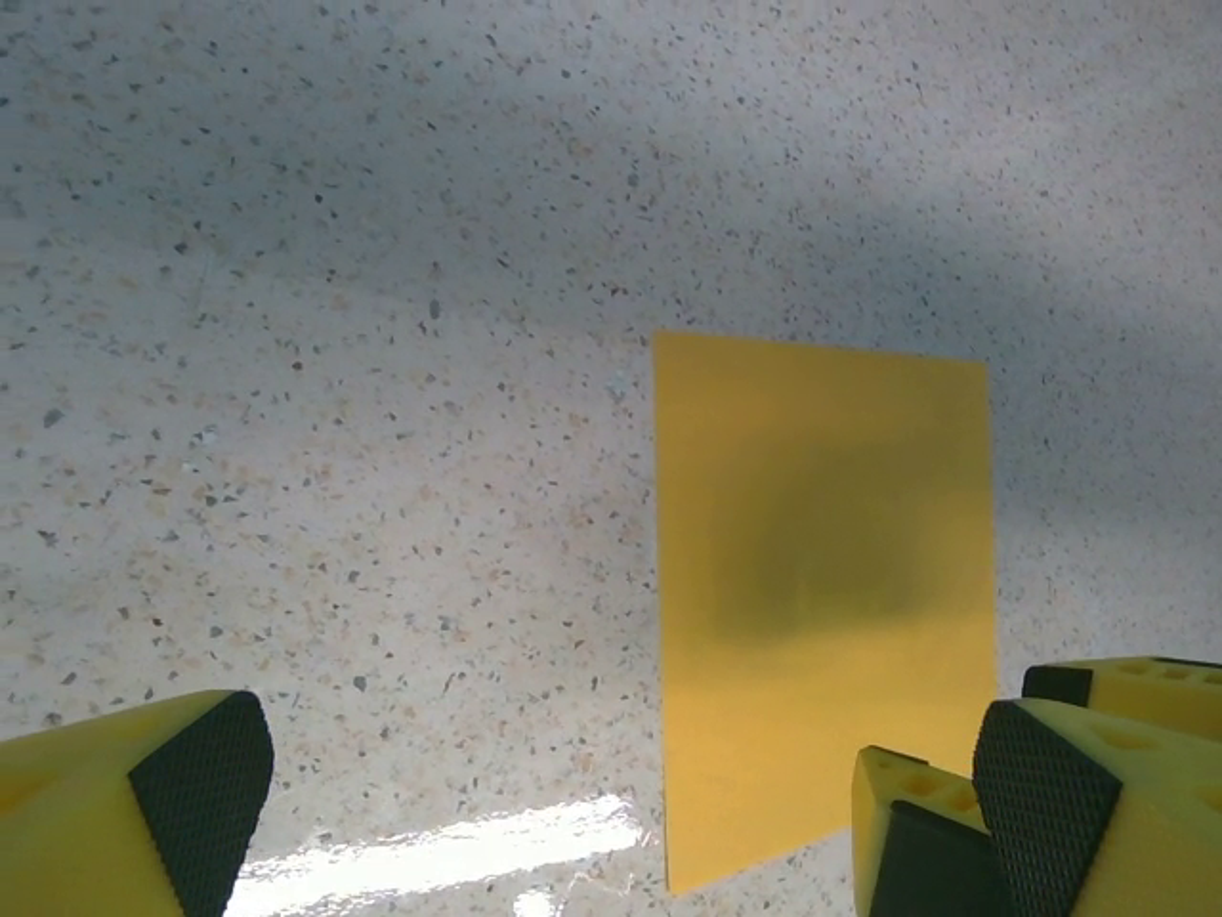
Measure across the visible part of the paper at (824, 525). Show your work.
Physical size ≈ 18.9 cm
Edge pixels: (820, 348), (832, 831)
Apparent size = √((832 - 820)² + (831 - 348)²) = 483 px
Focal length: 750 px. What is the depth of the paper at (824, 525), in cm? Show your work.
Depth = focal length × physical size / apparent size = 750 × 18.9 / 483 = 29.3 cm
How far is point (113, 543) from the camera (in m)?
0.17
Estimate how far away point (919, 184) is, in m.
0.33
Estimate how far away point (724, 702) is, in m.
0.26
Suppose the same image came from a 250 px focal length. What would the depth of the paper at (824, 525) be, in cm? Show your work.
Depth = focal length × physical size / apparent size = 250 × 18.9 / 483 = 9.8 cm
